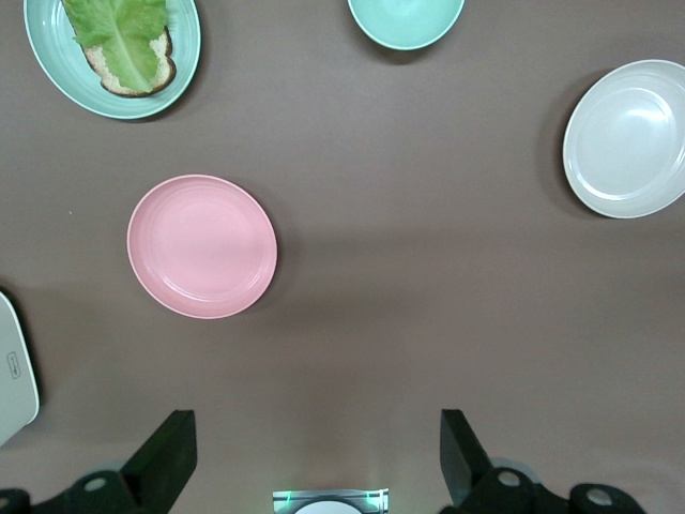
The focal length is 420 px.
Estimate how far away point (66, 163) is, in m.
0.541
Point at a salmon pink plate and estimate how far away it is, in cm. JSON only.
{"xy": [201, 246], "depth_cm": 57.2}
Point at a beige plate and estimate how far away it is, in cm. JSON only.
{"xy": [628, 138], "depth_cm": 54.5}
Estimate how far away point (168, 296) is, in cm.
57.7
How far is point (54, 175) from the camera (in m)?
0.544
